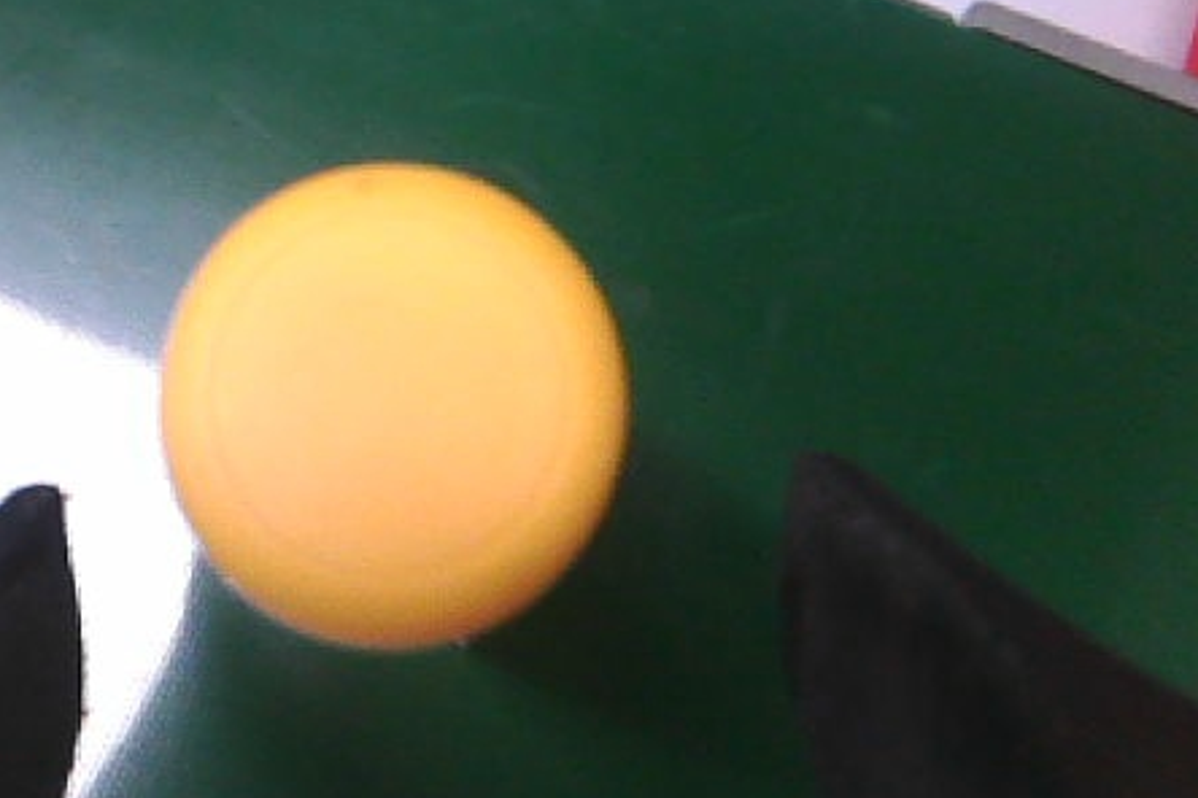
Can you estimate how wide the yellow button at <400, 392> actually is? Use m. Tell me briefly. The true width of the yellow button at <400, 392> is 0.038 m.
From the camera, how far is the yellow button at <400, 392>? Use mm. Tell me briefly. Relative to the camera, the yellow button at <400, 392> sits at a depth of 108 mm.
